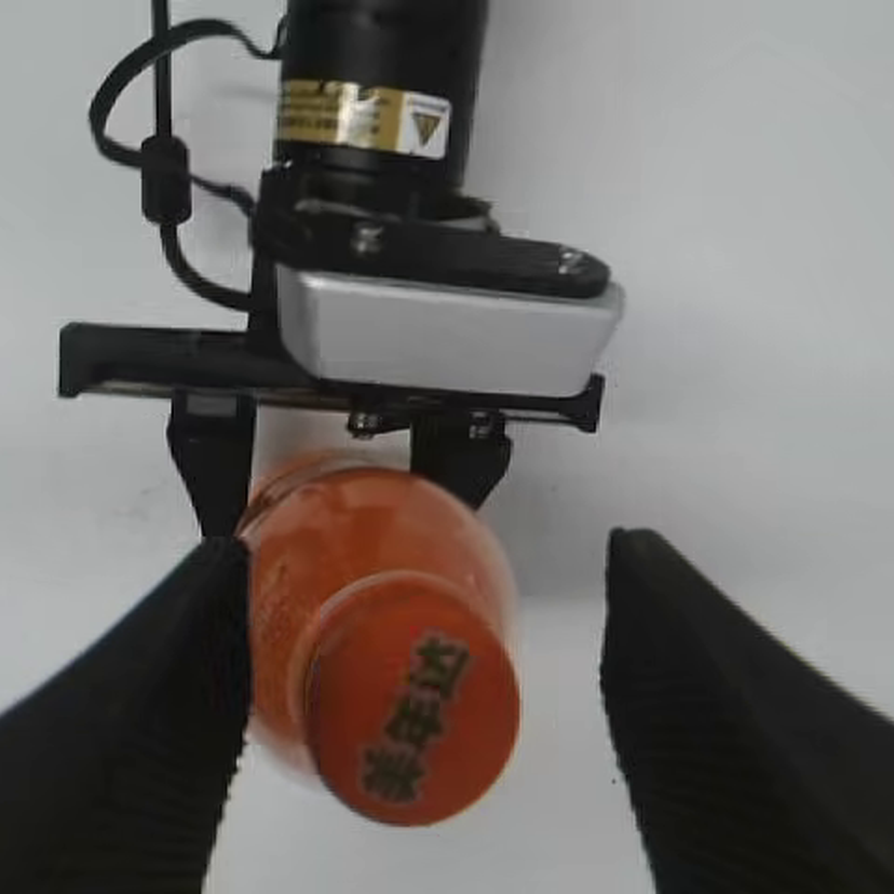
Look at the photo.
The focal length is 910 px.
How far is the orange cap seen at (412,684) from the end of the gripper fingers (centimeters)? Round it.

About 4 centimeters.

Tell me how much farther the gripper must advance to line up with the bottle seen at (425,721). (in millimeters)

About 17 millimeters.

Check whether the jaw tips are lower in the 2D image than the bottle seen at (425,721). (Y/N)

N.

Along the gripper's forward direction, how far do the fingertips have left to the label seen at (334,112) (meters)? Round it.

About 0.21 meters.

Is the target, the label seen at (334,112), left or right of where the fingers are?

Left.

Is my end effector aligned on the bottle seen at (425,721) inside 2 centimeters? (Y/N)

N.

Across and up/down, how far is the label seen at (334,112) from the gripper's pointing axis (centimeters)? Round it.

3 centimeters left / 4 centimeters up.

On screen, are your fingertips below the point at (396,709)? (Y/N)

N.

